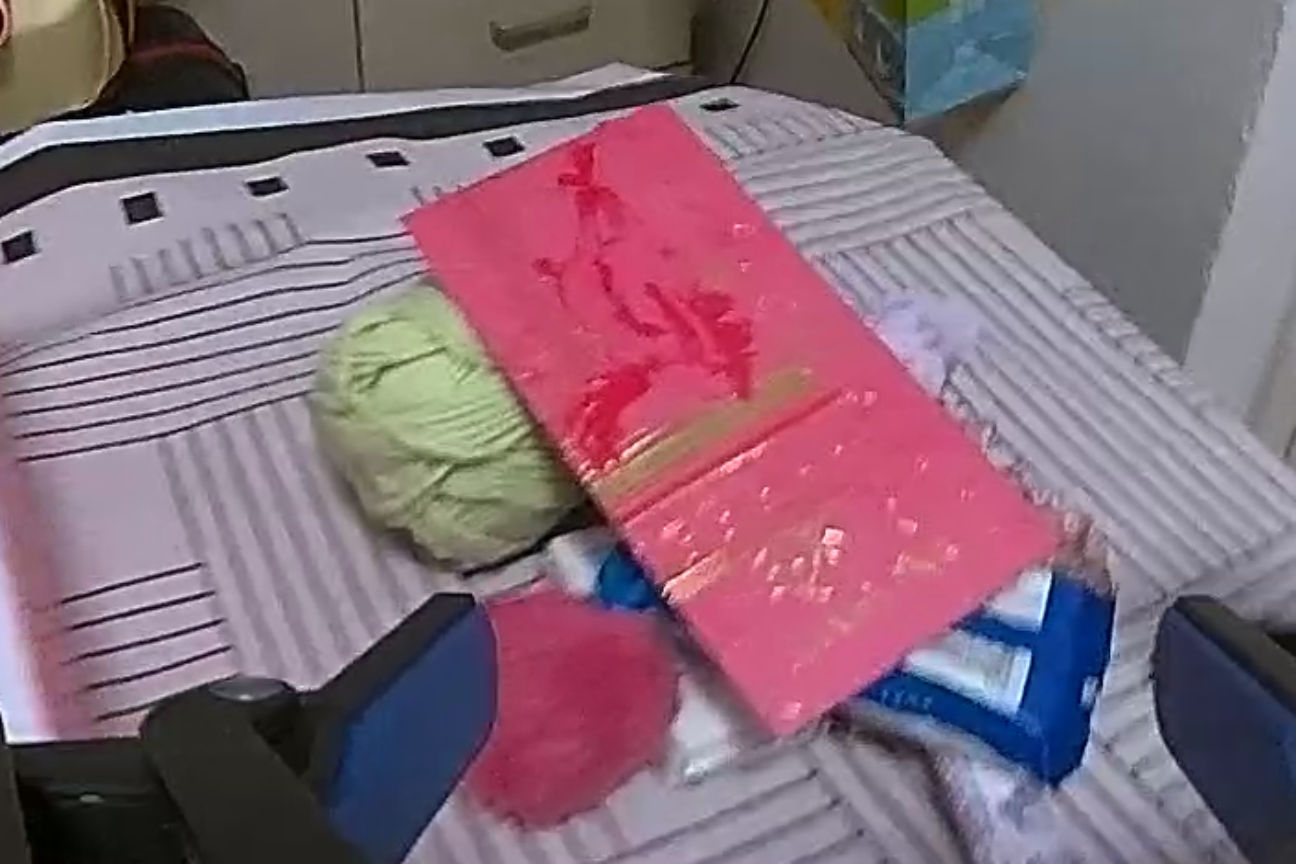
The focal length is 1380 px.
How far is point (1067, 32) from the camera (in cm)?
90.0
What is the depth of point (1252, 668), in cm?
11.8
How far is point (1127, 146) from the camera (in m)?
0.883
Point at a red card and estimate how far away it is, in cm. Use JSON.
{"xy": [750, 436], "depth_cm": 33.8}
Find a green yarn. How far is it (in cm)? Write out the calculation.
Position in the image: (423, 429)
Endpoints: (350, 321), (510, 554)
Size in pixels = √((510 − 350)² + (554 − 321)²) = 283 px
True size ≈ 7.6 cm
Depth = focal length × true size / size in pixels = 1380 × 7.6 / 283 = 37.1 cm
